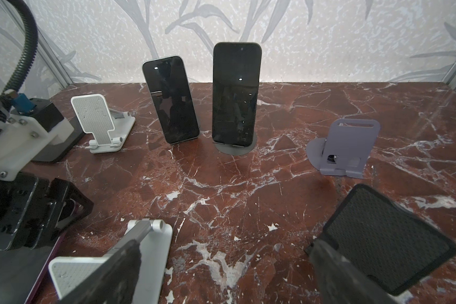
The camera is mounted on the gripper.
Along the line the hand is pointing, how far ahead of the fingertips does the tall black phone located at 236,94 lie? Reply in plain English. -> The gripper's remaining advance to be level with the tall black phone located at 236,94 is 219 mm.
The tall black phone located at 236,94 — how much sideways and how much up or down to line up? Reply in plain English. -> The lateral and vertical move bringing the gripper in line with the tall black phone located at 236,94 is 22 mm to the right and 31 mm up.
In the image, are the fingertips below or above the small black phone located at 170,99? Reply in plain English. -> The fingertips appear below the small black phone located at 170,99 in the image.
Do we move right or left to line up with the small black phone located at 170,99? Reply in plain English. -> Horizontally, the small black phone located at 170,99 is offset from the gripper to the left.
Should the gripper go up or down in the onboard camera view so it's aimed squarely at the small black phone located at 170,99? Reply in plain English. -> As shown by the wrist cam, the gripper reaches the small black phone located at 170,99 in aim by moving up.
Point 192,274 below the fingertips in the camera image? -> Yes.
